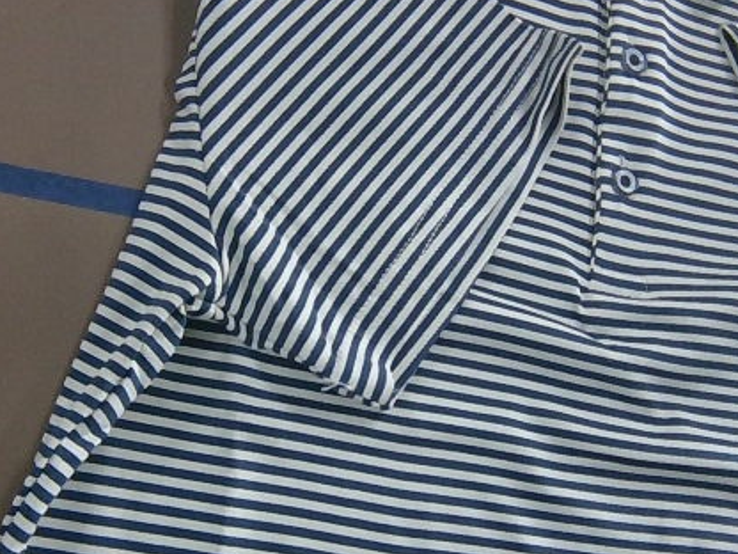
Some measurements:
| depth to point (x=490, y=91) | 32.6 centimeters. |
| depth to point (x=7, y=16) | 28.4 centimeters. |
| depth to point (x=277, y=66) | 30.2 centimeters. |
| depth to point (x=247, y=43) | 30.0 centimeters. |
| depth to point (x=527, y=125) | 32.3 centimeters. |
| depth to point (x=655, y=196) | 33.2 centimeters. |
